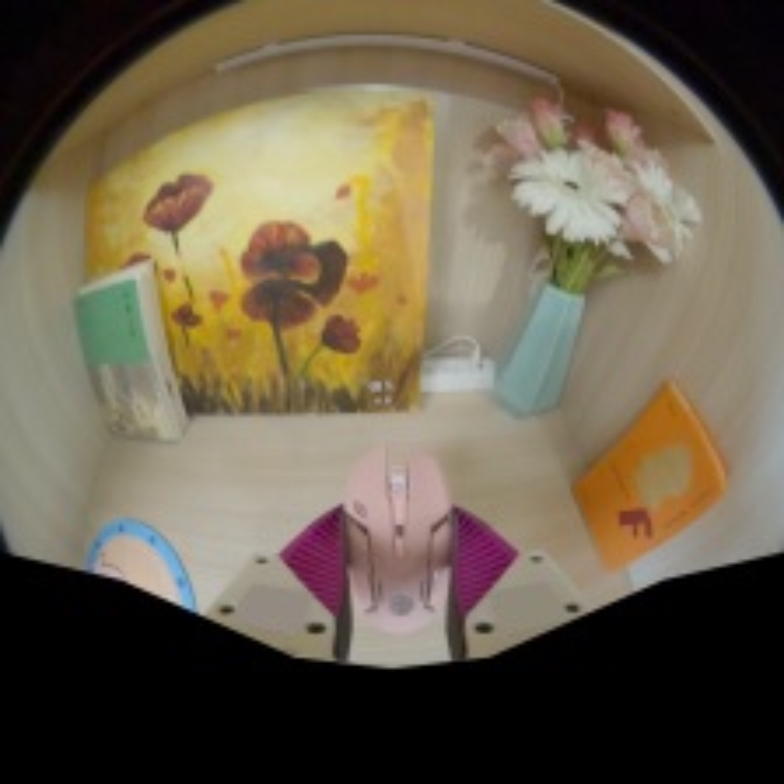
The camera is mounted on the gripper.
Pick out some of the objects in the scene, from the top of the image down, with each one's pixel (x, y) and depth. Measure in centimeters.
1. white flower: [561, 187], 19.3 cm
2. poppy flower painting: [288, 239], 27.6 cm
3. teal vase: [533, 369], 34.5 cm
4. white power strip: [439, 372], 43.9 cm

